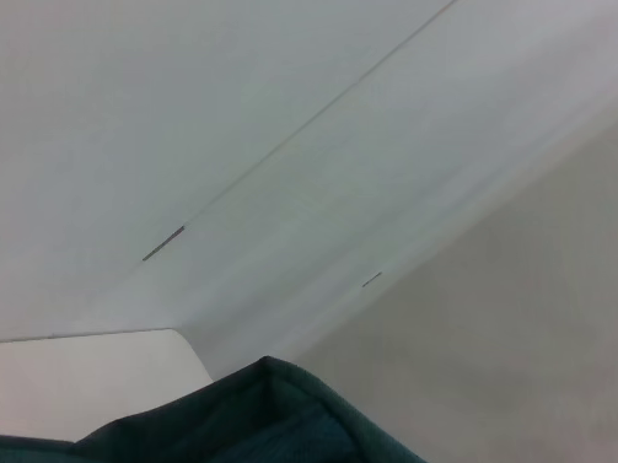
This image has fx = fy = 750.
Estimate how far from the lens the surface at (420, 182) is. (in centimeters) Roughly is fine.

92 cm

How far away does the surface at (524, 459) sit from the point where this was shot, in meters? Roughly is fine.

1.65 m

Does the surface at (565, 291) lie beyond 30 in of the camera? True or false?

True

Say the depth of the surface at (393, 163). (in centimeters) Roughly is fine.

78 cm

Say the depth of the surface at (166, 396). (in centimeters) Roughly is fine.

71 cm

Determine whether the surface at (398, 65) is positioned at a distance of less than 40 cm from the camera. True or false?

False

